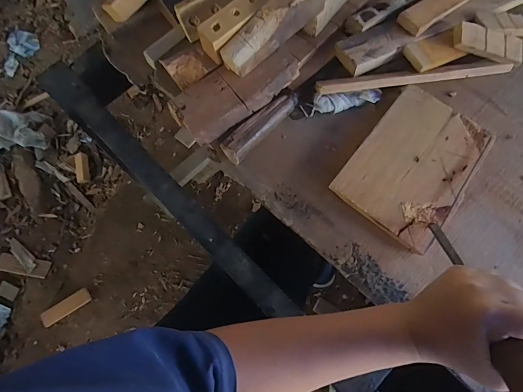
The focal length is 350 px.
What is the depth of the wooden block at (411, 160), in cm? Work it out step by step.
Opposite edges: (460, 114), (376, 225)
Actual size ~ 17.7 cm
Size in the image = sqrt((460 - 376)**2 + (225 - 114)**2) = 139 px
Distance from the camera = focal length * actual size / size in the image = 350 * 17.7 / 139 = 44.6 cm
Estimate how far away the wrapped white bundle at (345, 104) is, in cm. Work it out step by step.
Opposite edges: (300, 106), (381, 97)
Actual size ~ 10.9 cm
Size in the image = sqrt((381 - 300)**2 + (106 - 97)**2) = 81 px
Distance from the camera = focal length * actual size / size in the image = 350 * 10.9 / 81 = 47.1 cm
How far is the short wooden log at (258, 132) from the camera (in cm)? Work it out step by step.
Opposite edges: (226, 157), (292, 92)
Actual size ~ 12.0 cm
Size in the image = sqrt((292 - 226)**2 + (157 - 92)**2) = 93 px
Distance from the camera = focal length * actual size / size in the image = 350 * 12.0 / 93 = 45.2 cm
